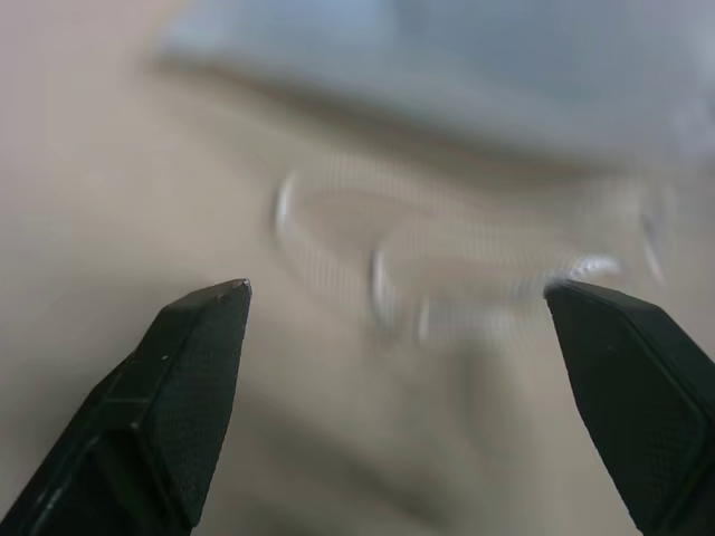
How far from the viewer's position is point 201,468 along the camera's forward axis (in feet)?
0.231

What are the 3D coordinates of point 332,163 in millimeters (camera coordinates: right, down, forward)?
(-8, -34, 140)

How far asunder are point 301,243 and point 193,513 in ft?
0.240

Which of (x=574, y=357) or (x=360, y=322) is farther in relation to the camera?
(x=360, y=322)

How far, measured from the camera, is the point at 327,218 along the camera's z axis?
0.420ft

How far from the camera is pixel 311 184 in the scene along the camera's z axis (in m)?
0.136

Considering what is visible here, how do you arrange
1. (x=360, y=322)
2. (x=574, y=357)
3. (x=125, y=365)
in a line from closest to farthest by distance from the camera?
(x=125, y=365), (x=574, y=357), (x=360, y=322)

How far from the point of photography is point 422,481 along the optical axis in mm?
94

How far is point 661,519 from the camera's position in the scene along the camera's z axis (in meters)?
0.062

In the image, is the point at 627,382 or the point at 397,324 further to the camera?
the point at 397,324

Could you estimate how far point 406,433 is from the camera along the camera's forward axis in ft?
0.331

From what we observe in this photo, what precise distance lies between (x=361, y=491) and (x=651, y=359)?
0.196 ft

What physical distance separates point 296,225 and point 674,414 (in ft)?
0.318

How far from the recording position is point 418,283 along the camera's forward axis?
125 millimetres

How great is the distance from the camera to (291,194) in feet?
0.435

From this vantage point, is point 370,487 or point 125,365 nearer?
point 125,365

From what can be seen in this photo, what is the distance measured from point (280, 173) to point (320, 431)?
78 millimetres

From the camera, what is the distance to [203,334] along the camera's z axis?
7.3cm

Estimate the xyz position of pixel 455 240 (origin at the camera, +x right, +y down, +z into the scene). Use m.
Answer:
(0.030, -0.009, 0.134)

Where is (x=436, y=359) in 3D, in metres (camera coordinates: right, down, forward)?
(0.020, 0.023, 0.113)

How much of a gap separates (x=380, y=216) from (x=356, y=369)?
1.86 inches

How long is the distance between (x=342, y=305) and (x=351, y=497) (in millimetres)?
47

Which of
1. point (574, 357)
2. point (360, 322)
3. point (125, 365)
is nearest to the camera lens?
point (125, 365)
